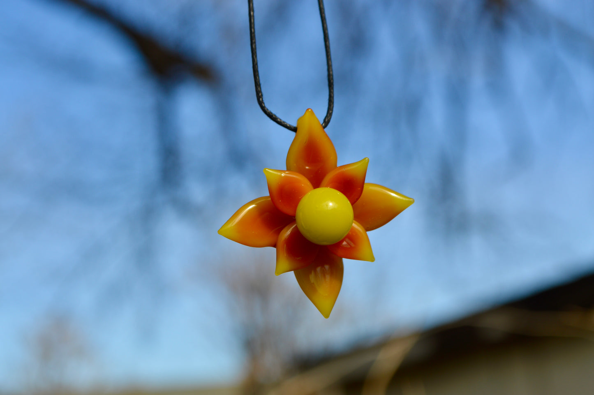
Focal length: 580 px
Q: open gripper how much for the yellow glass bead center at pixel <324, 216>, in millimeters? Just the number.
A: 12
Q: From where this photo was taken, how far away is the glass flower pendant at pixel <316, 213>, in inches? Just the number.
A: 4.9
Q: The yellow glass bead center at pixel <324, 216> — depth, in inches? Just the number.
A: 4.9
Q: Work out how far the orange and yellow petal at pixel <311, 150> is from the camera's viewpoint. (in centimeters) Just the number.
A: 13.7
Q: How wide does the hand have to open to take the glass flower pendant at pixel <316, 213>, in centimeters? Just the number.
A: 4.1
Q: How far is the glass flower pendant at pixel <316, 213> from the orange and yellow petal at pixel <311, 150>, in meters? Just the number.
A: 0.019
